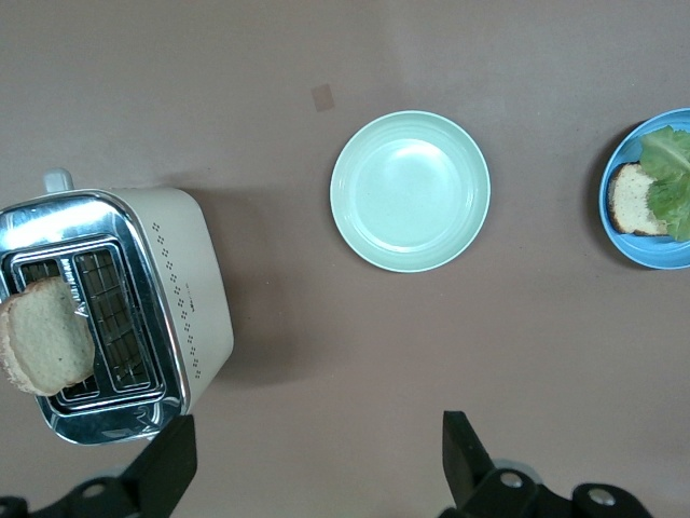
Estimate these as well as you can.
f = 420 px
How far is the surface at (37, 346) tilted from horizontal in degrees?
77
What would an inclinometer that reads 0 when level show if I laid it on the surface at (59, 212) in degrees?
6
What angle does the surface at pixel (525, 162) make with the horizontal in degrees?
0
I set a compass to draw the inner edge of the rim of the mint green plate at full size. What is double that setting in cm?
18
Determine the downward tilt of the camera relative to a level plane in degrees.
80
